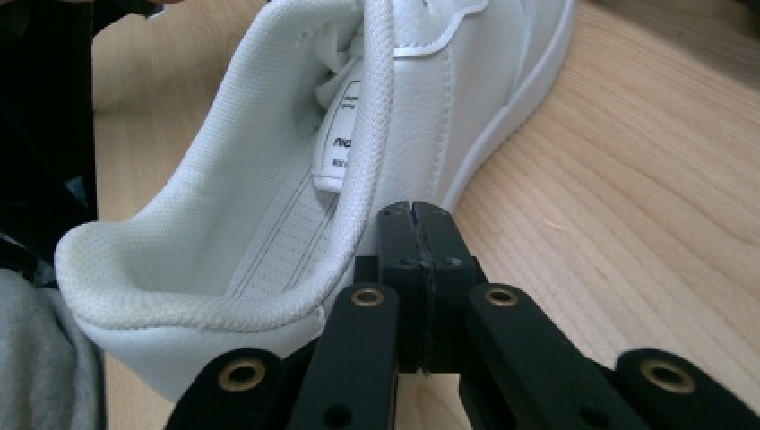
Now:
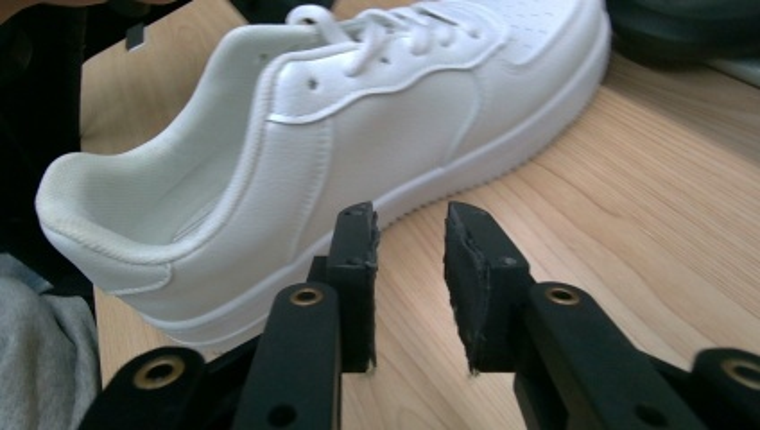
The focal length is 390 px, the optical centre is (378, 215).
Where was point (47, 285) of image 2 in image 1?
[48, 276]
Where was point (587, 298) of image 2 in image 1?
on the gripper
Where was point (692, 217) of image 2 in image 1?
out of view
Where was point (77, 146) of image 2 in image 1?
[91, 122]
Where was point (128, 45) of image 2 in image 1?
[147, 12]
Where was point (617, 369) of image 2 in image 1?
on the gripper
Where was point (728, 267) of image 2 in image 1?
out of view
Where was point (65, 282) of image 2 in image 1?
hidden
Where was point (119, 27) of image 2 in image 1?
out of view
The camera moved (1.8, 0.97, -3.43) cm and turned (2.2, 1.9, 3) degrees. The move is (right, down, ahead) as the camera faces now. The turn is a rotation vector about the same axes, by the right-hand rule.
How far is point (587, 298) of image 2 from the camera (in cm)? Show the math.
Match in image 1: it moves with the camera, so can't triangulate
Depth ~ 7.1 cm
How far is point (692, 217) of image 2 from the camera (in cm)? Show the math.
Match in image 1: out of view, so can't triangulate
Depth ~ 16.8 cm
